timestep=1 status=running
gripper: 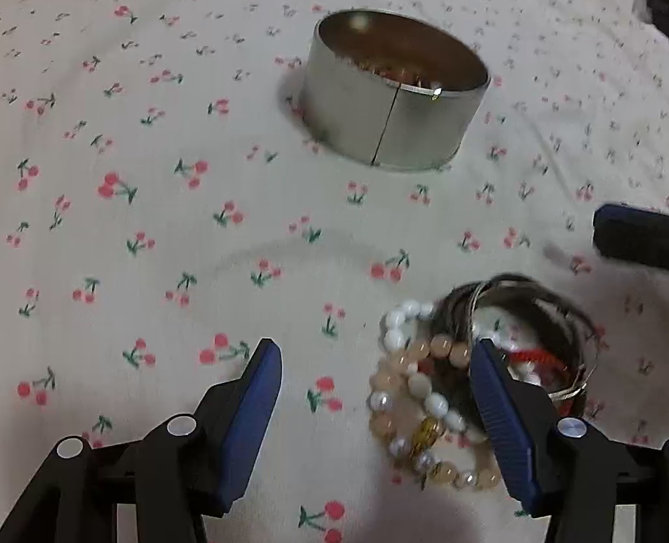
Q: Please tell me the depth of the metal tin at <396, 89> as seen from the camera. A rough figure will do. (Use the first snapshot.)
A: about 16 centimetres
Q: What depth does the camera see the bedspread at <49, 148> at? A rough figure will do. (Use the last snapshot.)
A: about 16 centimetres
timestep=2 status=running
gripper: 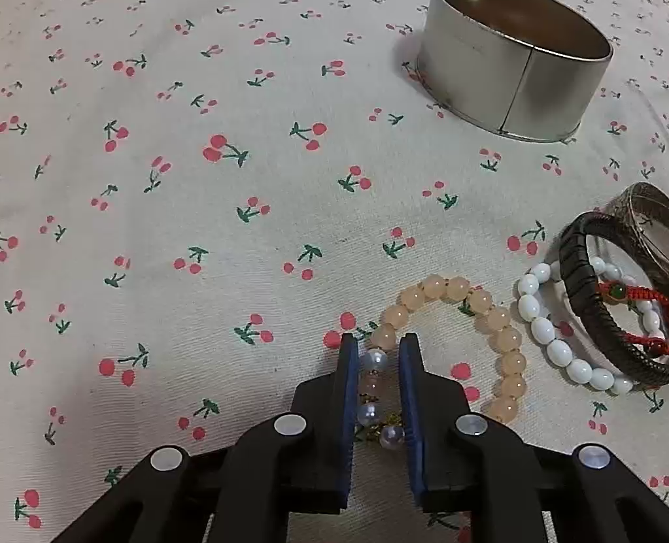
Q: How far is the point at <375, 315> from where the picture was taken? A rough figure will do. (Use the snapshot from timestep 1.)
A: about 16 centimetres
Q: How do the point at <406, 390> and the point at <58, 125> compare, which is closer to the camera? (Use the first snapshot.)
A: the point at <406, 390>
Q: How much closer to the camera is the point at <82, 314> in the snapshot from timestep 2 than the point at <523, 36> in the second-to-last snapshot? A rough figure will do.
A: 18 centimetres
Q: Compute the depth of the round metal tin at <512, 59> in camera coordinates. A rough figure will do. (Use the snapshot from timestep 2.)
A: about 14 centimetres
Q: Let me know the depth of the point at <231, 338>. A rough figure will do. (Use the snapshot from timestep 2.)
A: about 12 centimetres
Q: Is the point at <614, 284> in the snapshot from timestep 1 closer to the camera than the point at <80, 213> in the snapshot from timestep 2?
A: nope
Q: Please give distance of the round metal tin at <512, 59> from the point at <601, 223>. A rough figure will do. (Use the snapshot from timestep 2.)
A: about 8 centimetres
